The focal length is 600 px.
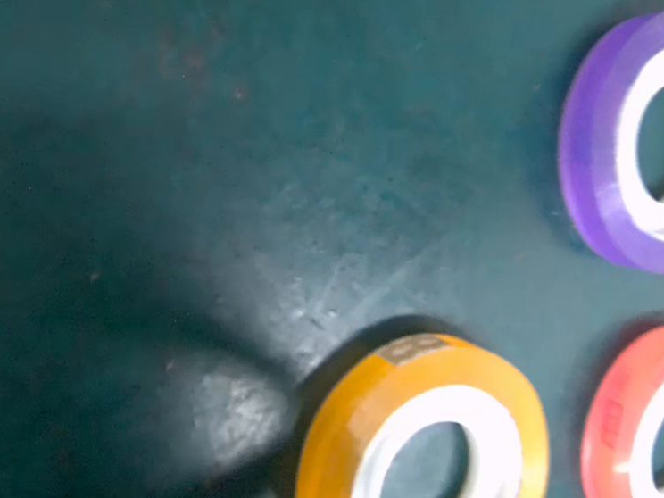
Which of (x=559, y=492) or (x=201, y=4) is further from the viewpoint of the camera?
(x=559, y=492)

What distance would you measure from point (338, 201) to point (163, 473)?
53 mm

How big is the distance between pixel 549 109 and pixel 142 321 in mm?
89

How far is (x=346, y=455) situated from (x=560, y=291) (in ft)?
0.192

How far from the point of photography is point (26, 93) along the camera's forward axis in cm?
8.1

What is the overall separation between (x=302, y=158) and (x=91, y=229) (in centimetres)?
3.7

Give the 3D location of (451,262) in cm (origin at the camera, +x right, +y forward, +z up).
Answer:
(2.2, 12.0, -0.2)

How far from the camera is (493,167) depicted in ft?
0.396

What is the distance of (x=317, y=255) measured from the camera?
0.348 feet

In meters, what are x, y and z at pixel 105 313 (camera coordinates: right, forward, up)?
(-0.036, 0.091, -0.009)

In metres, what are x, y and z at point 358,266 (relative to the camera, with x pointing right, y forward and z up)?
(0.004, 0.110, -0.003)

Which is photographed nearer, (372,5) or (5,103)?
(5,103)

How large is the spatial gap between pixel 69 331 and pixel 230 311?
2.6 centimetres

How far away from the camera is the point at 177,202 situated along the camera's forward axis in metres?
0.093

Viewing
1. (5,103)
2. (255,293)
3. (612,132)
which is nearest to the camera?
(5,103)

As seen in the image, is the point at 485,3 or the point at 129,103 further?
the point at 485,3

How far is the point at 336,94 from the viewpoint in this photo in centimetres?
10.3

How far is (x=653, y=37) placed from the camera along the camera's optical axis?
0.421ft

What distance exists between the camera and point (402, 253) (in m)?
0.114

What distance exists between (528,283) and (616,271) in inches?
0.97

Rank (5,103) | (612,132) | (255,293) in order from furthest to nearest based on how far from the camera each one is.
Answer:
(612,132) → (255,293) → (5,103)

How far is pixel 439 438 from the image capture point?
0.124 metres

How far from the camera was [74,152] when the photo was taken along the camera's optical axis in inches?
3.34
